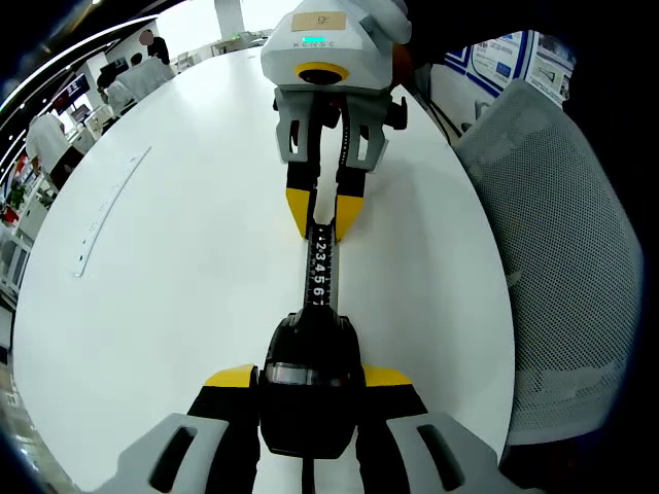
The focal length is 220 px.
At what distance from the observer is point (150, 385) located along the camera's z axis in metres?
0.138

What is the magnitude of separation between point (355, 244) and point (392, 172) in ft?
0.388

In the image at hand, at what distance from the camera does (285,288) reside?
0.593ft

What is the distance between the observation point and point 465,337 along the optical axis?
156mm

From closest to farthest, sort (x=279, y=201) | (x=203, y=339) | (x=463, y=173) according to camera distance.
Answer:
1. (x=203, y=339)
2. (x=279, y=201)
3. (x=463, y=173)

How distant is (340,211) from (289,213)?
0.062 metres

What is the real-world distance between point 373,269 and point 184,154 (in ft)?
1.116

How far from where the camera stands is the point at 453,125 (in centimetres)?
155.9

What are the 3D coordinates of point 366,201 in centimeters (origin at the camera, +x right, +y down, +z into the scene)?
(5.0, -6.4, 22.1)

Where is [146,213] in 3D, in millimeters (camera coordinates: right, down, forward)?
(-238, -67, 229)

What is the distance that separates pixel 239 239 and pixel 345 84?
16.5cm

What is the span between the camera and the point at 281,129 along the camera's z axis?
0.503 feet

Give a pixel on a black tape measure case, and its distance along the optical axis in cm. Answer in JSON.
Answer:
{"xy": [310, 384], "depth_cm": 7.4}

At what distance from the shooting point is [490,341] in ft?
0.496

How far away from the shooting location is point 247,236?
8.06 inches

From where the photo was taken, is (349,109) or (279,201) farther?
(279,201)

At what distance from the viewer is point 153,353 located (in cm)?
15.2
